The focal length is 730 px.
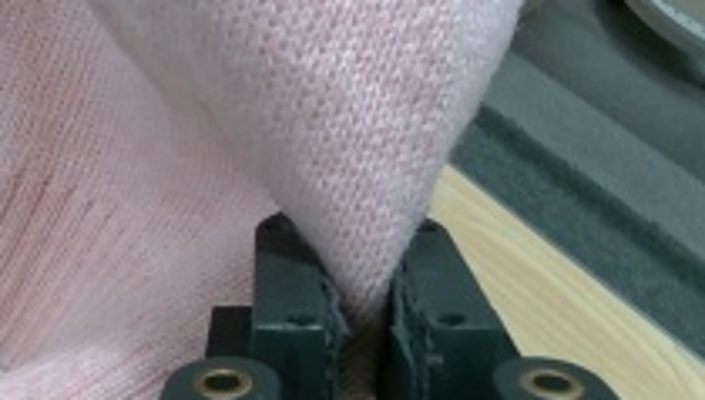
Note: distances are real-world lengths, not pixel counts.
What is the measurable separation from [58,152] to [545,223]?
49.73 inches

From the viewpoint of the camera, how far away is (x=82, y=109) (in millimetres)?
127

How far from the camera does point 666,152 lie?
154.1 cm

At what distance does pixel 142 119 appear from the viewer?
4.84 inches

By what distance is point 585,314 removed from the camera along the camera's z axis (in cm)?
43.2

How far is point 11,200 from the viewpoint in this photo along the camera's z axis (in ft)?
0.452

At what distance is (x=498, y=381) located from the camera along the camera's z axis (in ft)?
0.231

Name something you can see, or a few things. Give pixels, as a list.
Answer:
- knit [129, 72]

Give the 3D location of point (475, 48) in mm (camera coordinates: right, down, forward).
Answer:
(14, -18, 90)

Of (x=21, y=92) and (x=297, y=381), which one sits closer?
(x=297, y=381)

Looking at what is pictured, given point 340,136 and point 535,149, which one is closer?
point 340,136

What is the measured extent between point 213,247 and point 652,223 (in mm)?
1402

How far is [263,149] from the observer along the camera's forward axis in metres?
0.086

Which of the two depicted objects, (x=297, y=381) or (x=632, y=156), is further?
(x=632, y=156)

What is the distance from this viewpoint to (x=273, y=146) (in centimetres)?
8.5

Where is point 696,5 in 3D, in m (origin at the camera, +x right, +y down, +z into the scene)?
(0.559, -0.318, 1.259)
